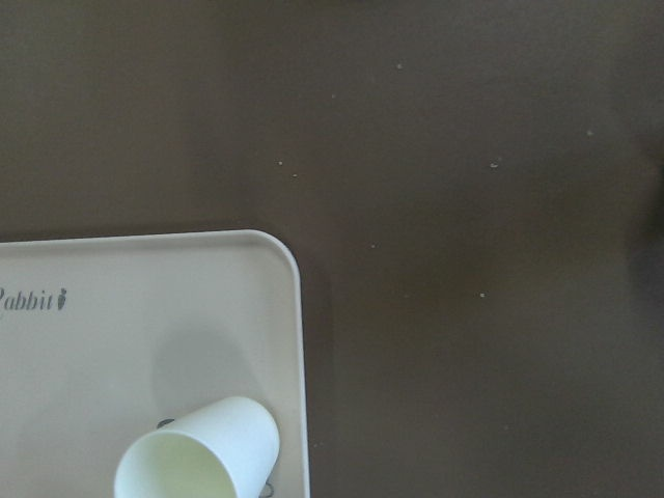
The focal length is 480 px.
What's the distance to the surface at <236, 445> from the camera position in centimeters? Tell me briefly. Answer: 26.6 centimeters.
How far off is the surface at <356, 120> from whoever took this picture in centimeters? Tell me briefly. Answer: It's about 30.4 centimeters away.
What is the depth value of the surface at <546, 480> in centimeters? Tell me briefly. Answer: 28.5 centimeters or so.
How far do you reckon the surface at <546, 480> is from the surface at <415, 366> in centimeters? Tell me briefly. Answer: About 10.0 centimeters, straight-line.
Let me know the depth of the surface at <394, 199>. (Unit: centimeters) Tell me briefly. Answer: 30.0 centimeters or so.
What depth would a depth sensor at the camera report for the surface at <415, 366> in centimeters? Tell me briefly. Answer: Close to 30.1 centimeters.
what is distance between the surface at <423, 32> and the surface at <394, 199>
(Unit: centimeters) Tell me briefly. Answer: approx 10.2 centimeters
